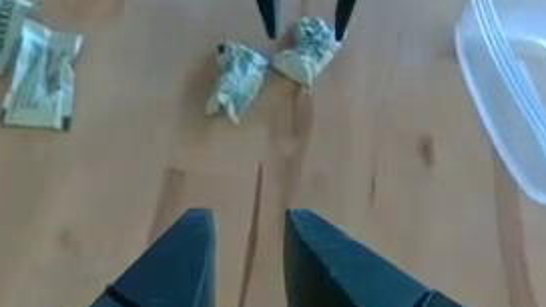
which one is more distant the spot at (414, 47) or the spot at (113, 139)
(A) the spot at (113, 139) (B) the spot at (414, 47)
Answer: B
The spot at (263, 287) and the spot at (318, 129): which is further from the camera?
(A) the spot at (263, 287) (B) the spot at (318, 129)
Answer: B
How far is the spot at (362, 177) from me, looking through this camera?
(A) 21.5 cm (B) 32.7 cm
Answer: B
I want to know how far the spot at (414, 47) is from the spot at (255, 277).
(A) 17.7 cm (B) 9.3 cm (C) 33.7 cm (D) 64.4 cm
Answer: A
How far does the camera sit from the spot at (255, 277)?
(A) 28.5 cm (B) 53.2 cm
Answer: A
What distance separates the spot at (79, 67) from the camera?
(A) 32.4 cm (B) 47.3 cm (C) 22.2 cm
Answer: A
